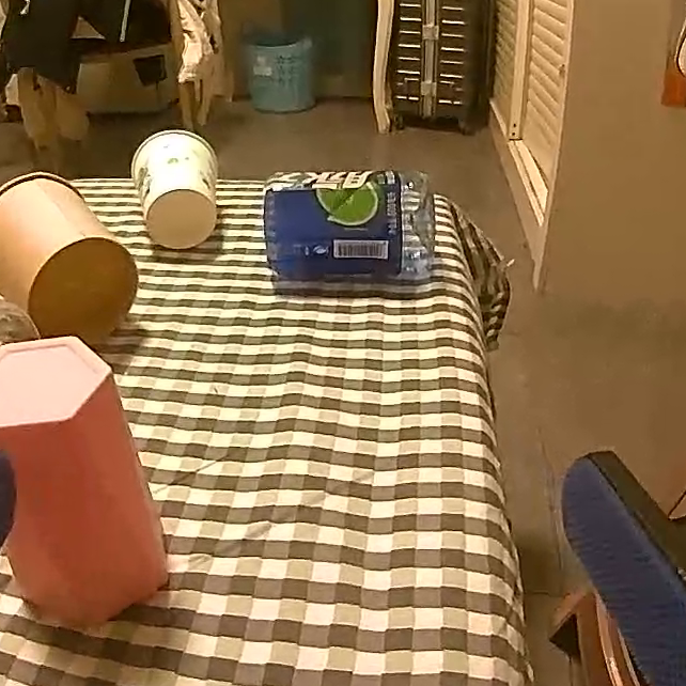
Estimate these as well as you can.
The way the pink hexagonal cup near <87, 548> must go, vertically in the frame, to land at the white paper cup near <175, 167> is up.
the white paper cup near <175, 167> is the destination; in depth from the camera, the pink hexagonal cup near <87, 548> goes farther
